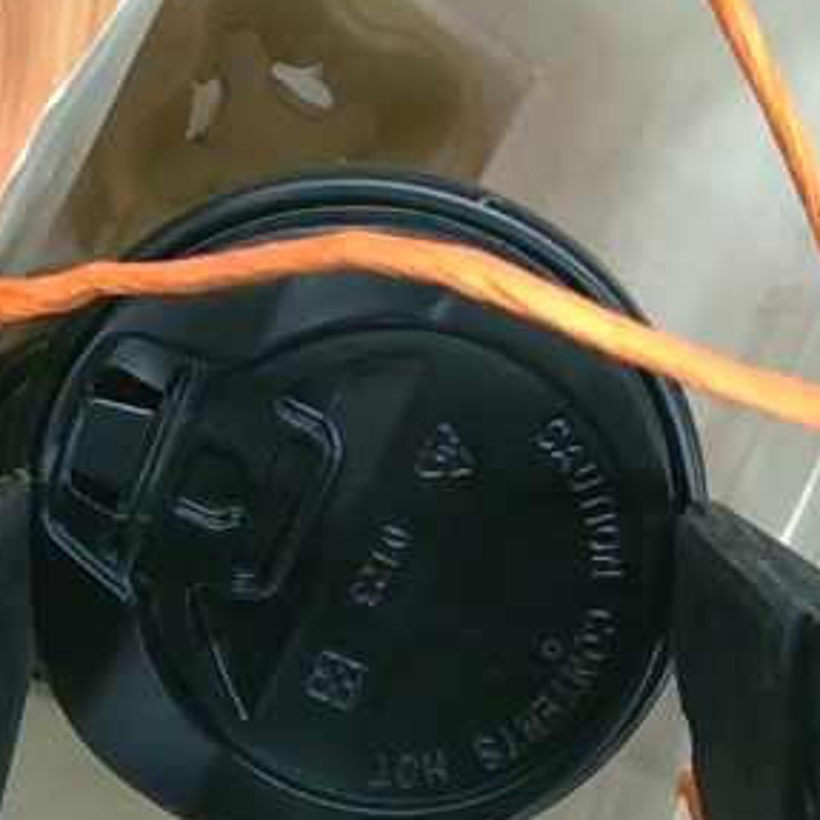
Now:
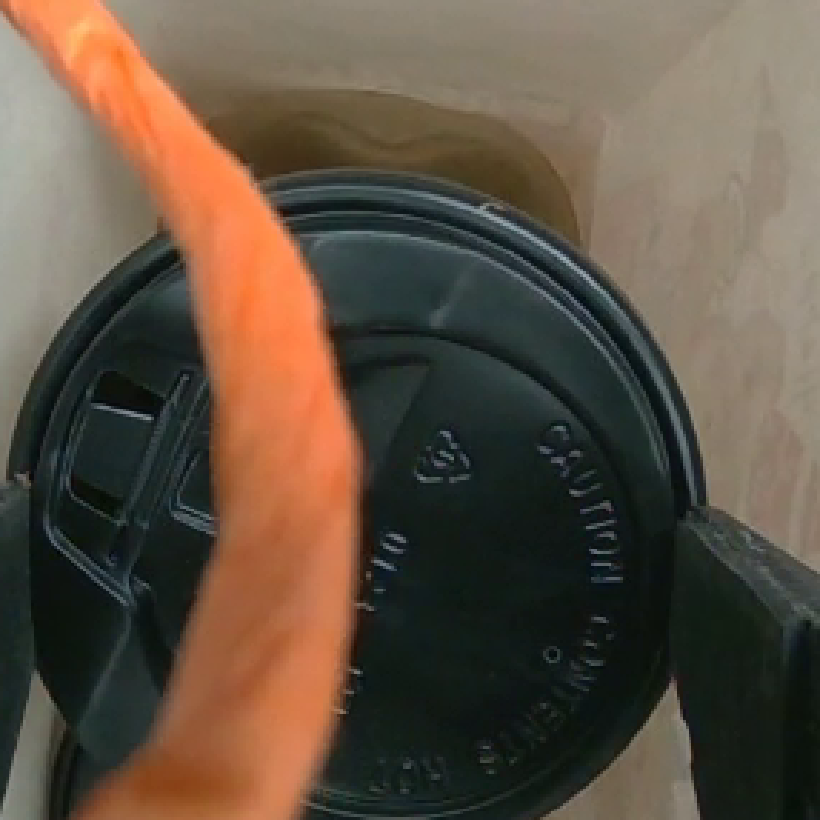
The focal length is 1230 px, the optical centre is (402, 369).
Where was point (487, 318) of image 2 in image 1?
moved
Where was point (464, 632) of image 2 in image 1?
moved
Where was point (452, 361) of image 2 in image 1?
moved
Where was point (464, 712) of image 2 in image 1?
moved
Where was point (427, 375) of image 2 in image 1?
moved
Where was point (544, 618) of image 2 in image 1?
moved
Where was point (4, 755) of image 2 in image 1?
on the gripper
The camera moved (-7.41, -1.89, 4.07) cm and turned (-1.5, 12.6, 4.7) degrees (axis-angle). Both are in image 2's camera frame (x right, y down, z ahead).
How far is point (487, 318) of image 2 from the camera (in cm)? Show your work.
Same point in image 1: it moved, so can't triangulate
Depth ≈ 14.0 cm
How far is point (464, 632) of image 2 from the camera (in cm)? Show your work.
Same point in image 1: it moved, so can't triangulate
Depth ≈ 14.4 cm
